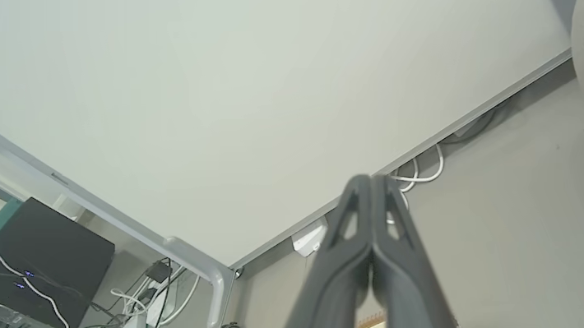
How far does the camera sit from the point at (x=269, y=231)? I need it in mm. It's roughly 978 mm from the lens.
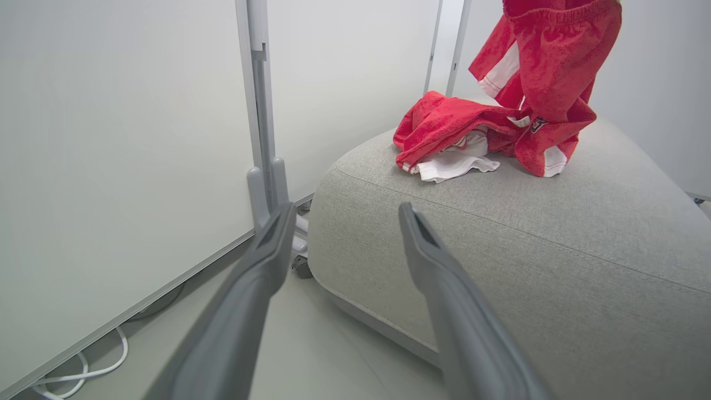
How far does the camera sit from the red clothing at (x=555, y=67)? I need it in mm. It's roughly 295 mm from the lens.
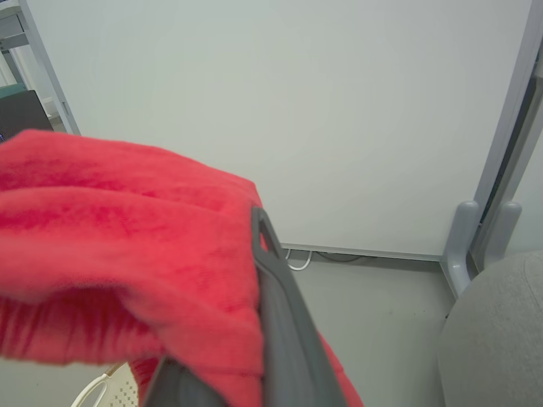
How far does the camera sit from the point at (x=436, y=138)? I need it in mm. It's roughly 559 mm from the lens.
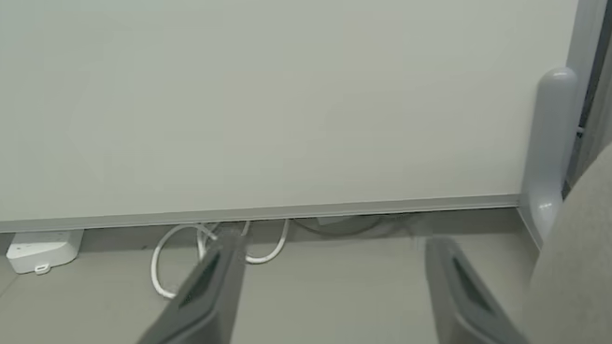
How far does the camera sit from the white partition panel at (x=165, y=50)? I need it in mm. It's roughly 519 mm from the lens.
